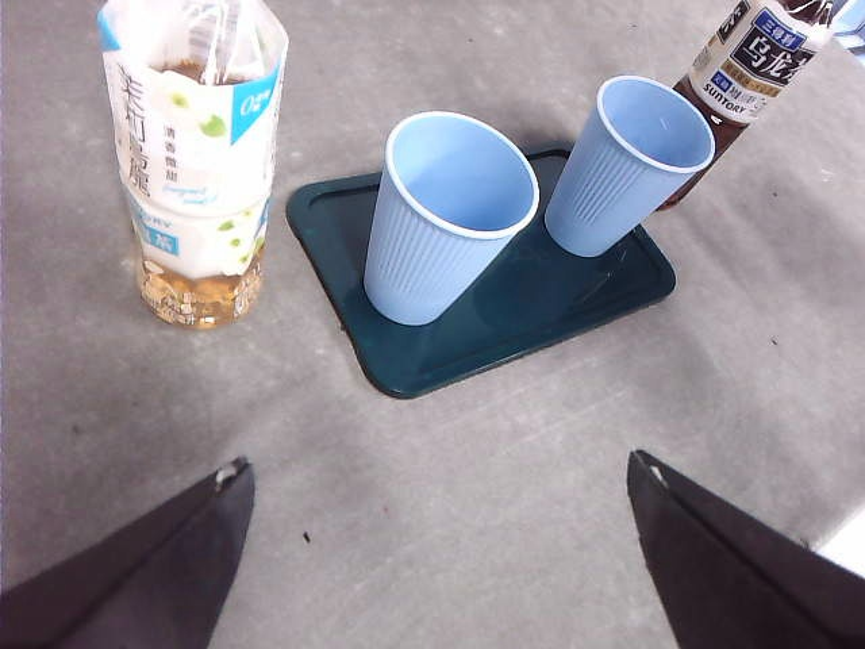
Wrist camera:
Q1. Going 7 cm along the direction the fingers point: short of the jasmine tea bottle still?
A1. yep

Q2. Based on this wrist cam shot, is the jasmine tea bottle left of where the TCP is now?
A2. yep

